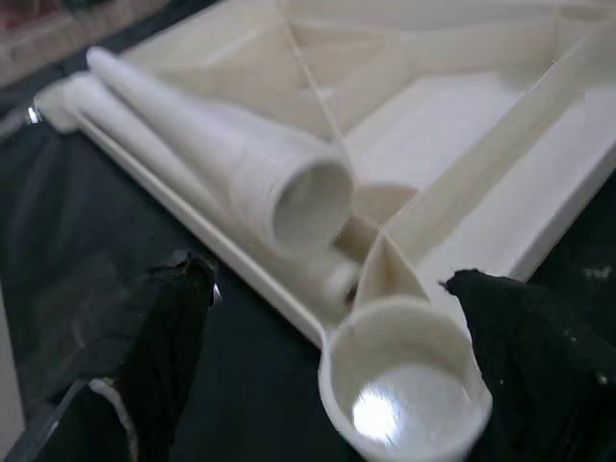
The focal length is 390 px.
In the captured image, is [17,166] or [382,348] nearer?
[382,348]

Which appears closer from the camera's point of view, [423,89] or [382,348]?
[382,348]

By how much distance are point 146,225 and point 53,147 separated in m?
0.234

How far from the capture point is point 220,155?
0.661ft

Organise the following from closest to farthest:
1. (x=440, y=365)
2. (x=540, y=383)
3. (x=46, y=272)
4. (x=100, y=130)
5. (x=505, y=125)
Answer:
(x=540, y=383), (x=440, y=365), (x=505, y=125), (x=46, y=272), (x=100, y=130)

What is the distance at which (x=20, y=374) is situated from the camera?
0.229 meters

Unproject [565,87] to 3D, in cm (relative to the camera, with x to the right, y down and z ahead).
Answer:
(14.7, -8.4, 22.6)

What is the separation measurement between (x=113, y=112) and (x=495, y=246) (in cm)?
33.0

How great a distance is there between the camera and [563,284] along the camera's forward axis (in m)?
0.178

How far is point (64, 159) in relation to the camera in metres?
0.406

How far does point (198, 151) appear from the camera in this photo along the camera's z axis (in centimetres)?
22.2

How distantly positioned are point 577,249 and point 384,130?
0.150 m

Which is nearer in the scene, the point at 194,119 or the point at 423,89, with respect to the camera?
the point at 194,119

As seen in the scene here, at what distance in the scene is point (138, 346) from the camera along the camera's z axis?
0.062 meters

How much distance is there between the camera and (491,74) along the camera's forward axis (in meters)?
0.301

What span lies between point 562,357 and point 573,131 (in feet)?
0.645

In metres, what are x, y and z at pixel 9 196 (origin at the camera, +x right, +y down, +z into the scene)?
(-0.302, -0.034, 0.387)

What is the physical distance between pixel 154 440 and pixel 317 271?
0.398ft

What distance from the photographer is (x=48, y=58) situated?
0.945 metres

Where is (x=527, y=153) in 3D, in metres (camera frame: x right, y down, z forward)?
(0.120, -0.043, 0.216)

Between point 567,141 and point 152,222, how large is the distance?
10.77 inches

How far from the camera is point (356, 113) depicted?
0.983 ft

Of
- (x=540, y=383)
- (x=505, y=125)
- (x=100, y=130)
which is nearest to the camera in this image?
(x=540, y=383)
